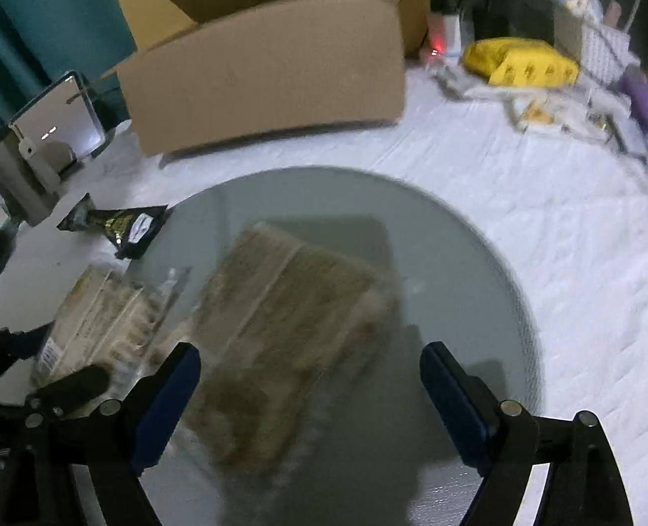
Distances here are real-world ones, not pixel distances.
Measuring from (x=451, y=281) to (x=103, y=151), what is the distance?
52.3 cm

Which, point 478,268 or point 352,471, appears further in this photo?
point 478,268

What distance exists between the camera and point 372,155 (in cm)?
23.5

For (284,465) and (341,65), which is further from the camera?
(341,65)

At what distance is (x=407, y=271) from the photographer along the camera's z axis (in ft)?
0.532

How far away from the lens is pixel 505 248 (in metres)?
0.158

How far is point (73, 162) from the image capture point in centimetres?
37.0

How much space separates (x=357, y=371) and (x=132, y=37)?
618 mm

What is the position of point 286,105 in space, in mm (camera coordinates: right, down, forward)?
(-31, -135, 236)

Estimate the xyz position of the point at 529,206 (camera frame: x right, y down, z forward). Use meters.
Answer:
(0.142, -0.038, 0.172)

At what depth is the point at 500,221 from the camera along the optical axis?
170mm

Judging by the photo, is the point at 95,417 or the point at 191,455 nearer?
the point at 95,417

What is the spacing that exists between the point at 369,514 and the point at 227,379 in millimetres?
93

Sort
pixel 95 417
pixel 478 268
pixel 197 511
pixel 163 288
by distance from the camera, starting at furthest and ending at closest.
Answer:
pixel 163 288 → pixel 478 268 → pixel 197 511 → pixel 95 417

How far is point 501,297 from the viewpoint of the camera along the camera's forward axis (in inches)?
5.47

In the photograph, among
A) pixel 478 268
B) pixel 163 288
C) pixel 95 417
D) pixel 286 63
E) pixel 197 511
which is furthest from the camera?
pixel 286 63

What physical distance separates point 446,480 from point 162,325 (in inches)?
6.85

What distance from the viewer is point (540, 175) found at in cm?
18.5

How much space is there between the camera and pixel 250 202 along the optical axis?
22.4 cm

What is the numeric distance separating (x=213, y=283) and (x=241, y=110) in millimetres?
161

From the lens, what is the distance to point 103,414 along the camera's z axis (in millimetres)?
59

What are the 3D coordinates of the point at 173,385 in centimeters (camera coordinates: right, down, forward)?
(-4.8, 3.9, 8.3)

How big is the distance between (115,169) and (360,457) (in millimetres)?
424
